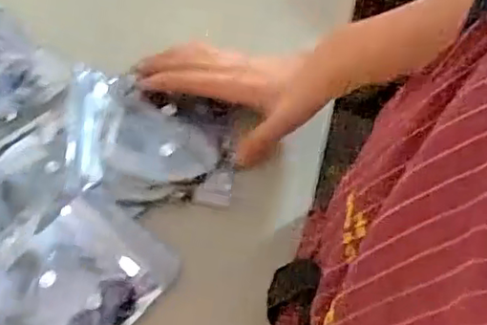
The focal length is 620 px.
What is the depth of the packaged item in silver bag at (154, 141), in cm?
54.7
